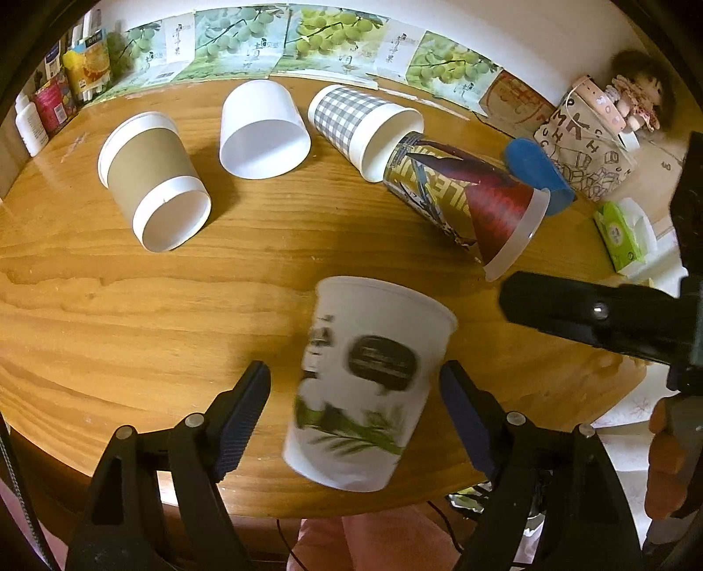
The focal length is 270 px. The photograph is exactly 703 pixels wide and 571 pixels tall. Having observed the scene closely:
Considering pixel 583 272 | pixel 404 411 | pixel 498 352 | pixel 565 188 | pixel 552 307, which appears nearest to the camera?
pixel 552 307

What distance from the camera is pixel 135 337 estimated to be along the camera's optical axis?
0.127 meters

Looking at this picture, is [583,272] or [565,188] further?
[583,272]

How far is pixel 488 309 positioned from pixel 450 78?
42.1 centimetres

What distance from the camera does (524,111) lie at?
0.372m

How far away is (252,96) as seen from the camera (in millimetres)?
155

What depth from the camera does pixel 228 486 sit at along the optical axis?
0.366 feet

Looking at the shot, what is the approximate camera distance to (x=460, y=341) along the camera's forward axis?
0.182 m

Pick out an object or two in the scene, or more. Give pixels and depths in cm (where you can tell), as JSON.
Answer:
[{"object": "table", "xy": [132, 308], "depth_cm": 13.2}, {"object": "printed clear-rimmed cup", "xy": [470, 202]}]

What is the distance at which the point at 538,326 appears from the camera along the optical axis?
74 mm

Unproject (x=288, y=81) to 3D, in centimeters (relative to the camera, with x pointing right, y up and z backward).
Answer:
(-8.3, 27.7, -26.3)

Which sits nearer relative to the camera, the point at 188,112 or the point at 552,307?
the point at 552,307

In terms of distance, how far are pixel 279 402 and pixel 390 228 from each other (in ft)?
0.480

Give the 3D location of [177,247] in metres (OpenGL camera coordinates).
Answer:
(-0.119, 0.032, -0.155)

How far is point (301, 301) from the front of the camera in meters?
0.164

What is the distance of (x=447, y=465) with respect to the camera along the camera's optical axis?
0.478 feet

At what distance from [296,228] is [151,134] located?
0.407 ft

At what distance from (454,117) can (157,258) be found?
16.49 inches
